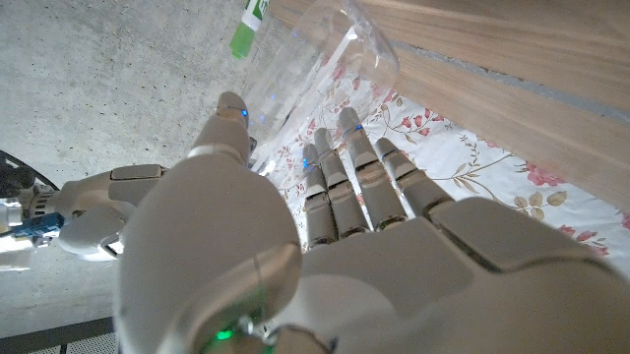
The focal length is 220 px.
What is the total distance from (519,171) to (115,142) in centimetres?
107.0

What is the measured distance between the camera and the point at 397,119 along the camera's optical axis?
56.7 cm

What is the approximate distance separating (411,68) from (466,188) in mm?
256

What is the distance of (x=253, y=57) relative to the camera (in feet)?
2.569

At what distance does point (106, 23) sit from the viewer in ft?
1.853

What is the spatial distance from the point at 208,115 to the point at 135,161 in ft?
0.971

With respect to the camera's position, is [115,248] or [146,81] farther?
[146,81]

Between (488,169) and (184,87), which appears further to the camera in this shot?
(184,87)

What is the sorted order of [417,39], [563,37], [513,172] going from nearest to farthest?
[563,37], [417,39], [513,172]

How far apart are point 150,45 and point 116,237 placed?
2.171 ft

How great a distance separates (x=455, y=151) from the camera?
46.3cm

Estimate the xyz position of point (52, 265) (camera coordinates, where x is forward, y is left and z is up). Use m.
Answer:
(0.849, 0.997, -0.297)

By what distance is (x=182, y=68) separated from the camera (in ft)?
2.293

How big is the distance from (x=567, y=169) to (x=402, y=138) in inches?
11.47

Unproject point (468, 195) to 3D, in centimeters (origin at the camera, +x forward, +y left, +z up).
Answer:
(43.8, -31.6, -2.3)

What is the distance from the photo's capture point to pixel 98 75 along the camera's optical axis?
61.2 cm

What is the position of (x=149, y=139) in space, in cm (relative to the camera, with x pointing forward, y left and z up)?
(76.4, 56.2, 14.0)

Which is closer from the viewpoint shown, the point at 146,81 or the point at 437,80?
the point at 437,80

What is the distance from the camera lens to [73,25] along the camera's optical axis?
54.1 cm

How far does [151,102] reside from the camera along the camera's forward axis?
709 mm

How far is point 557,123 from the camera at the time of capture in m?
0.214

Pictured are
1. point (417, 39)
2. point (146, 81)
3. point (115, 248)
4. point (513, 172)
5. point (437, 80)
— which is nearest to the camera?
point (115, 248)

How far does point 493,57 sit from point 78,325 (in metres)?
1.702
